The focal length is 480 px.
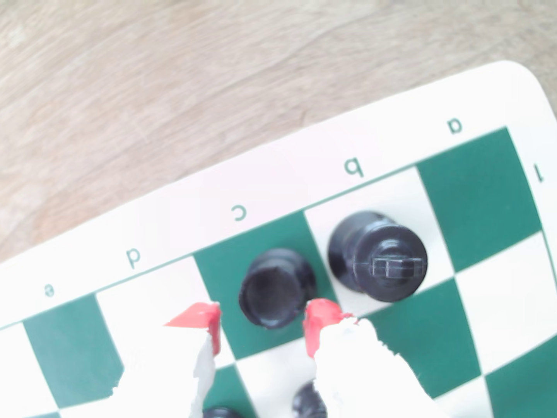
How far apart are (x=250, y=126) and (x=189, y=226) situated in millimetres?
38

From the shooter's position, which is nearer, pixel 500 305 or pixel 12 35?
pixel 500 305

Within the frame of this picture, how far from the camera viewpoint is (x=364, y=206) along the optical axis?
14.7cm

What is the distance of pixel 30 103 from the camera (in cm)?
16.0

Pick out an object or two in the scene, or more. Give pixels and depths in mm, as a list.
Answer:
- black king (377,257): 95 mm

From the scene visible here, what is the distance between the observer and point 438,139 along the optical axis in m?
0.146

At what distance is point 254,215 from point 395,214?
0.145 ft

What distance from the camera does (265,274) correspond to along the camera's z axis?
119mm

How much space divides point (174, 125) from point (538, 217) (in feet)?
0.423

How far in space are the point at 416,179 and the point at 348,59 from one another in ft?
0.148

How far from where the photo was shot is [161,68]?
0.156 m

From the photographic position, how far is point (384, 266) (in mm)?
94

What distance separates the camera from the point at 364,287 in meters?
0.096

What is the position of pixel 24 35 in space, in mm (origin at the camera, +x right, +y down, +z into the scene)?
(-106, -75, 162)

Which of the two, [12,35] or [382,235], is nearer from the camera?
[382,235]

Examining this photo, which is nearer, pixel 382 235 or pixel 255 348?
pixel 382 235

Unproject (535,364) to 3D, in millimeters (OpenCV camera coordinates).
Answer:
(94, 56, 139)

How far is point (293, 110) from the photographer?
0.497ft
